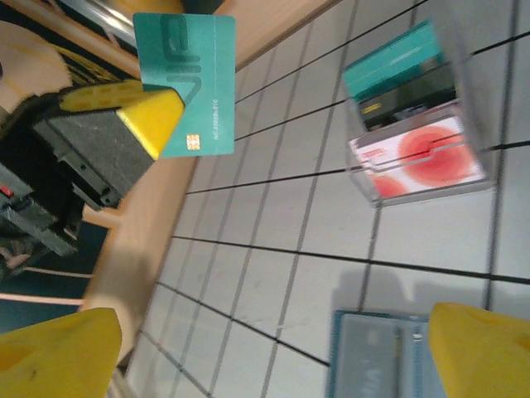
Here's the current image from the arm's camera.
1. If the pale card at [422, 157] started tipping sideways toward the teal card at [186, 84], which side of the pale card at [422, 157], right or left as the camera sees it, would need a brace?
a) left
b) right
a
2. If the camera pans steadily, which direction, left or right, makes the pale card at [422, 157] drop out of view soonest?
a) right
b) left
b
3. If a gradient fades the image to black at its top edge, which of the teal card at [186, 84] or the pale card at [422, 157] would be dimmed more?
a) the pale card
b) the teal card
b
